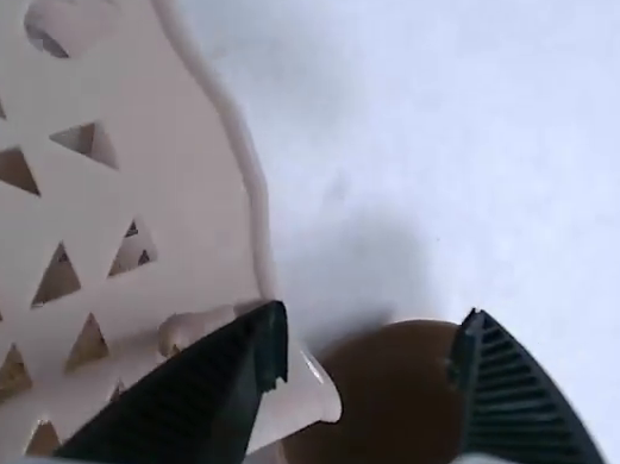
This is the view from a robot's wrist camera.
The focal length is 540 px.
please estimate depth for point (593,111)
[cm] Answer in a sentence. From where the picture was taken, point (593,111) is about 16.1 cm away.
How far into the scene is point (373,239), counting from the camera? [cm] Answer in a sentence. Relative to the camera, point (373,239) sits at a depth of 16.7 cm.
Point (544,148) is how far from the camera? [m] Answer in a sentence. In camera coordinates, point (544,148) has a depth of 0.163 m.
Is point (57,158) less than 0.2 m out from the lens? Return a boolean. true
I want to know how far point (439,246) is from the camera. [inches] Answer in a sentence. In this image, the depth of point (439,246) is roughly 6.7 in.
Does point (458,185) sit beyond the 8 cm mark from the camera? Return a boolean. true
